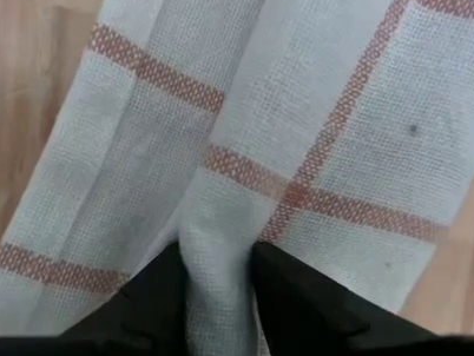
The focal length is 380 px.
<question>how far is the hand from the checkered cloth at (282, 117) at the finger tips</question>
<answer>I'd put it at 44 mm.</answer>
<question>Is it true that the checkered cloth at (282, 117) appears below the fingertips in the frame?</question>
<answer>No.</answer>
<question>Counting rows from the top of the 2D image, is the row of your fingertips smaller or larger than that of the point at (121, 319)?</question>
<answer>The row number is smaller for the fingertips.</answer>
